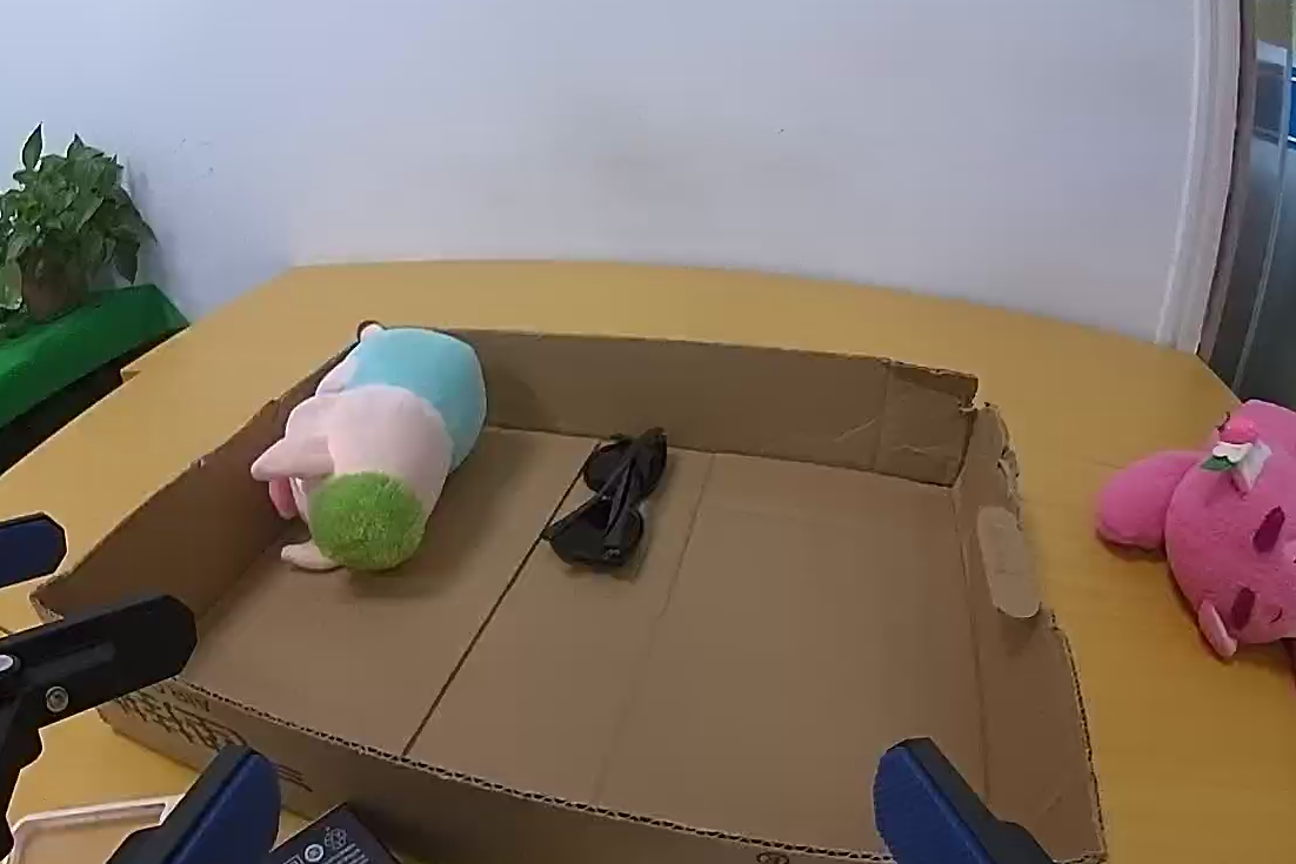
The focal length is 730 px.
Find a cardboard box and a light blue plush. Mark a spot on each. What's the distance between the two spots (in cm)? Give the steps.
Cardboard box: at (661, 741), depth ~ 32.2 cm
Light blue plush: at (432, 364), depth ~ 44.8 cm
Gap in the image plane ~ 24.1 cm
Depth gap = 44.8 - 32.2 = 12.6 cm
Straight-line distance = sqrt(gap in the image plane**2 + depth gap**2) = sqrt(24.1**2 + 12.6**2) = 27.2 cm
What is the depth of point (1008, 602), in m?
0.28
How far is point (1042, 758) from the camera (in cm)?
23.1
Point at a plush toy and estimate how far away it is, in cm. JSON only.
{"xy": [367, 455], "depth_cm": 38.7}
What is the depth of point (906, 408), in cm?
45.7
